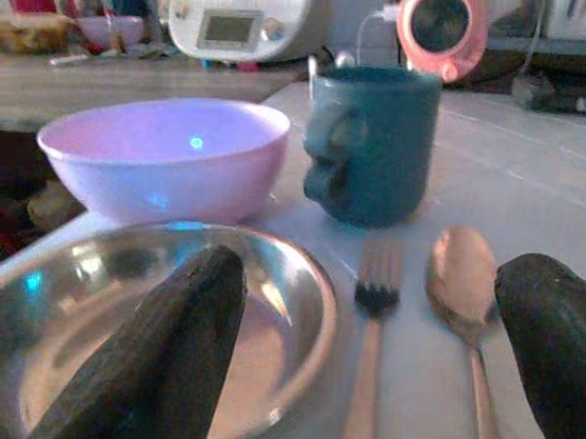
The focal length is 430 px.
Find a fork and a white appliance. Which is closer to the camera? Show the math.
Fork: at (377, 286), depth: about 21.9 cm
White appliance: at (235, 30), depth: about 76.4 cm
Comparison: 21.9 < 76.4
Closer to the camera: fork
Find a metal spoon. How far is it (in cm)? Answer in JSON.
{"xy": [462, 265], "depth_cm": 20.9}
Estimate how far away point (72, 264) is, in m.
0.195
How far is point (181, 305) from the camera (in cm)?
7.2
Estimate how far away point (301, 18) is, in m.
0.741
